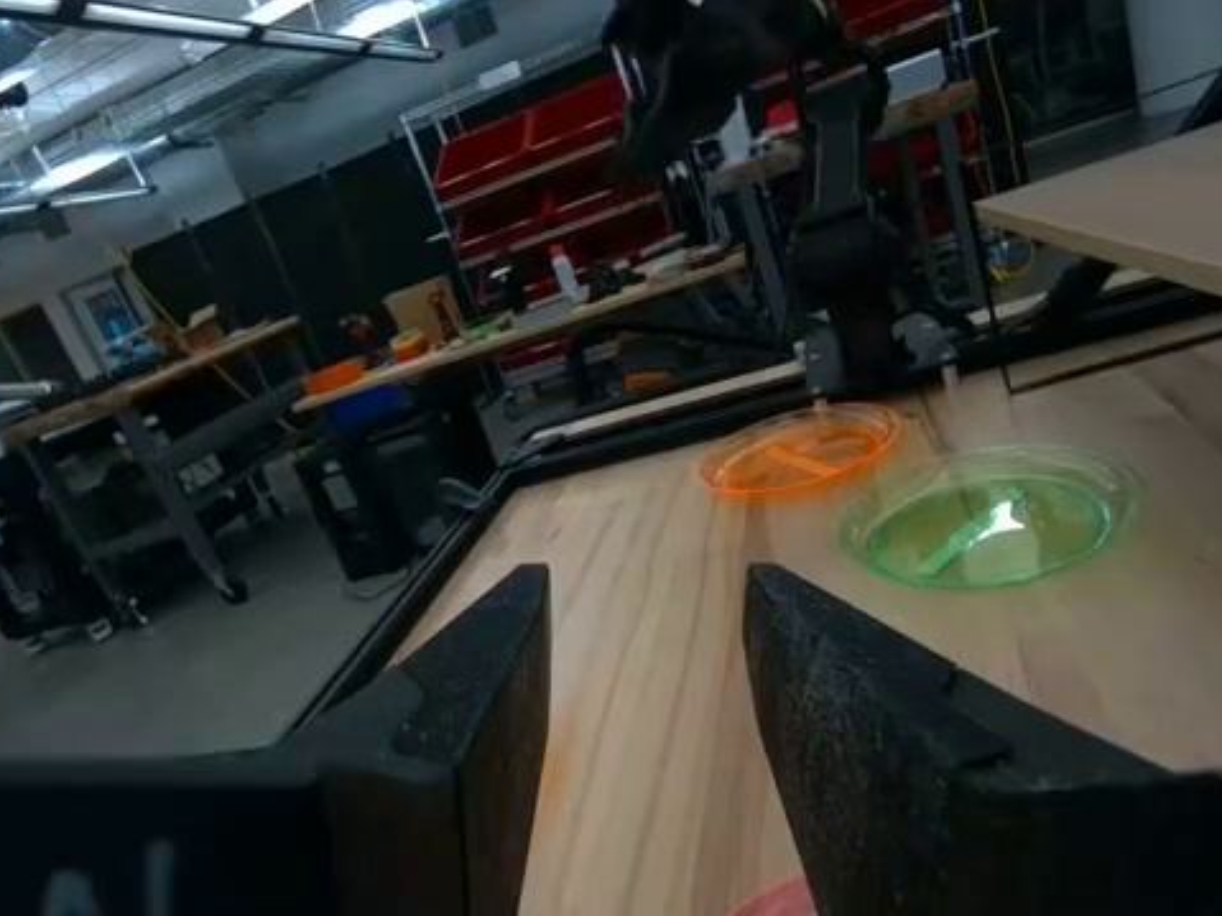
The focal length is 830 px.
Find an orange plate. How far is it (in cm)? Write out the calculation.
Pixel: (799, 452)
Opposite edges: (703, 477), (899, 428)
Span in pixels = √((899 - 703)² + (477 - 428)²) = 202 px
Physical span ≈ 15.8 cm
Depth = focal length · physical span / span in pixels = 830 · 15.8 / 202 = 64.9 cm
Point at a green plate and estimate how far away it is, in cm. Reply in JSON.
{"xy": [998, 516], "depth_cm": 47.9}
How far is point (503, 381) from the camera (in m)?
3.892
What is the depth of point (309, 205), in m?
4.366
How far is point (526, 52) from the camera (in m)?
4.614
